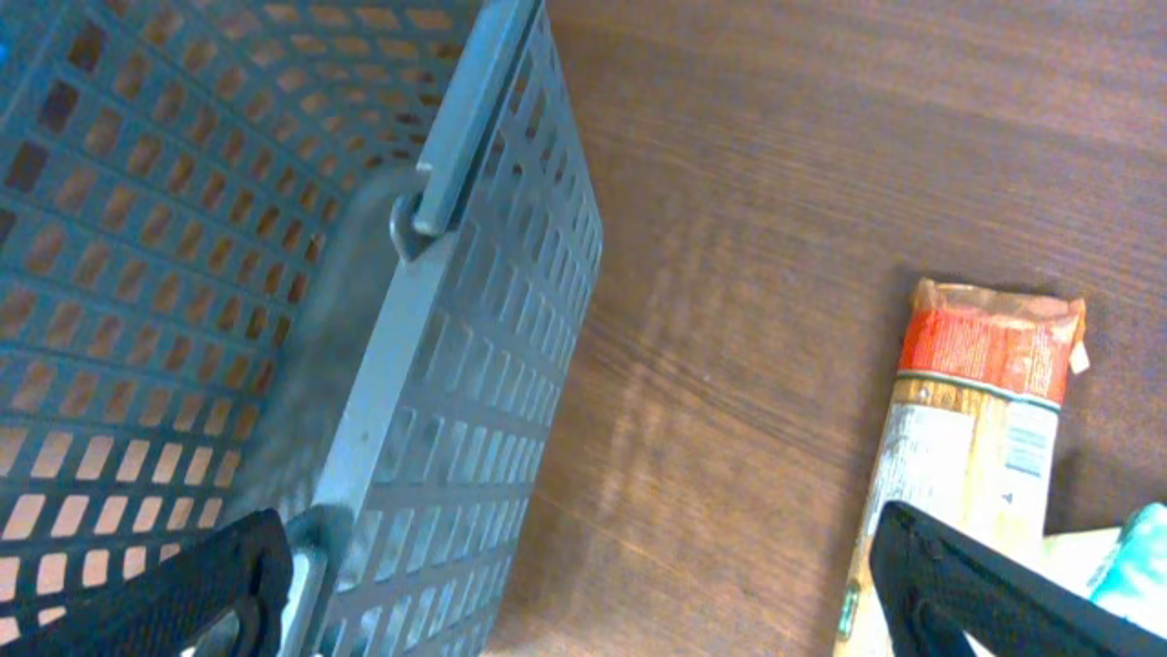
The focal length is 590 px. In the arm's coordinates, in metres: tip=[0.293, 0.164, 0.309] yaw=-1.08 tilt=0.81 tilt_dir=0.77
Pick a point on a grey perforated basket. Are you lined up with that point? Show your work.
Grey perforated basket: at (258, 145)
Spot straight below the gripper: (717, 526)
Gap right in the picture ≈ -0.278 m
Gap up in the picture ≈ 0.240 m
Picture right, in the arm's axes = (cos(yaw), sin(yaw)) = (cos(-1.08), sin(-1.08)) = (0.471, -0.882)
Picture up, in the arm's axes = (-sin(yaw), cos(yaw)) = (0.882, 0.471)
Move = gap right · picture right + gap up · picture up = -0.278 · (0.471, -0.882) + 0.240 · (0.882, 0.471) = (0.081, 0.358) m
Target = tip + move = (0.293, 0.164) + (0.081, 0.358) = (0.374, 0.522) m
Distance to move = √(0.081² + 0.358²) = 0.367 m
Lined up (within 0.02 m)? 0.367 ≥ 0.02, so no
